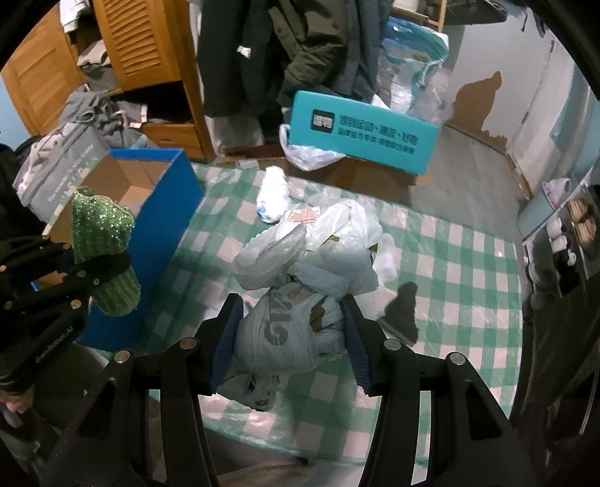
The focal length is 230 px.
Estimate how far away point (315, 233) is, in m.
0.130
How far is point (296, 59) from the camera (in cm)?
39.8
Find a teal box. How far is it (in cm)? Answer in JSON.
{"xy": [364, 127], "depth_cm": 45.7}
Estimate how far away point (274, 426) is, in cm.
21.1
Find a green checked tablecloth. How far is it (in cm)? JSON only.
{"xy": [450, 285], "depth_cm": 30.9}
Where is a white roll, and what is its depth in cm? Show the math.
Position in the image: (274, 195)
Opposite edges: (257, 194), (289, 194)
Span in the image = 289 − 257 = 32 px
Real span ≈ 4.7 cm
Depth = focal length × real span ÷ span in the image = 230 × 4.7 ÷ 32 = 33.8 cm
